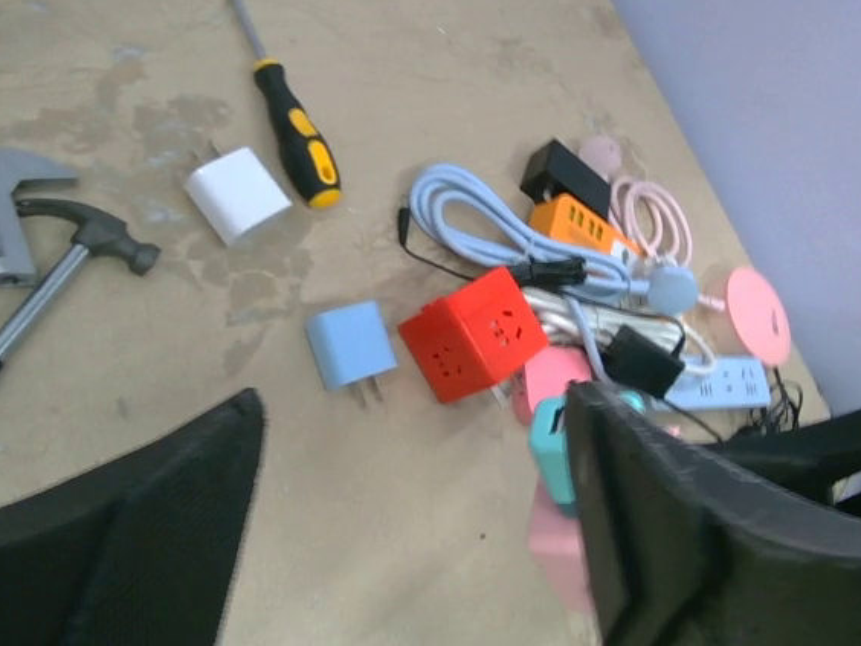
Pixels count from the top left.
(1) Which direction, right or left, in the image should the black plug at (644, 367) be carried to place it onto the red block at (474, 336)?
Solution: Left
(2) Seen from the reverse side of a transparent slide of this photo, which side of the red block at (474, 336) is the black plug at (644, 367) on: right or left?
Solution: Left
